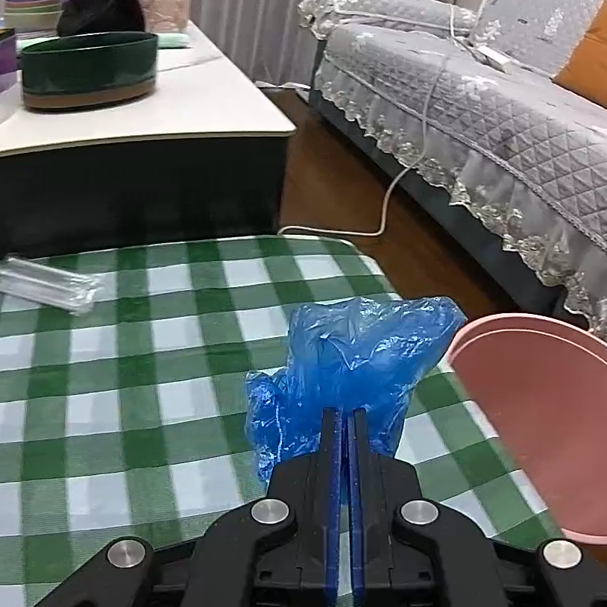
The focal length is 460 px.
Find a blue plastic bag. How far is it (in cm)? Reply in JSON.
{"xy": [359, 353], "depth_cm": 12.3}
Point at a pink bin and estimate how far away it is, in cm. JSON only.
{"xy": [579, 417], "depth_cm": 45.3}
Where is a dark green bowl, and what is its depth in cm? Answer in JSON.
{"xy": [98, 67], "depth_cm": 31.4}
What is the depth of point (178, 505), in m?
0.199
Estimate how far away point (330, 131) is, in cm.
164.7
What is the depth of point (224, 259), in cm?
35.7
